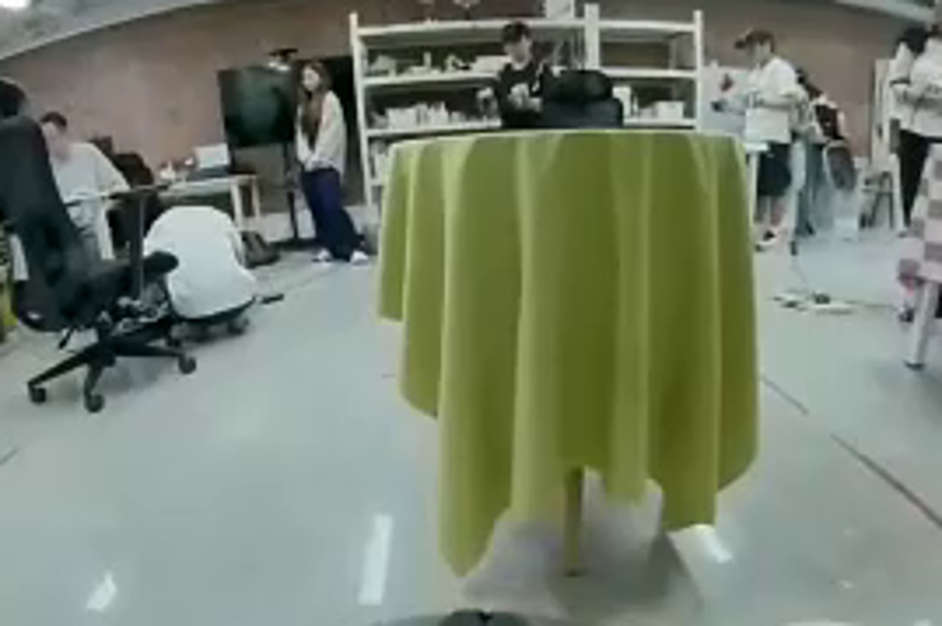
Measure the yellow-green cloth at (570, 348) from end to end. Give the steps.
Actual size ≈ 57.1 cm
Endpoints: (396, 360), (756, 336)
Size in the image = √((756 - 396)² + (360 - 336)²) = 361 px
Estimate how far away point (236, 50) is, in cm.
431.6
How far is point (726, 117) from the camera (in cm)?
416.9
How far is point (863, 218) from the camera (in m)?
5.018
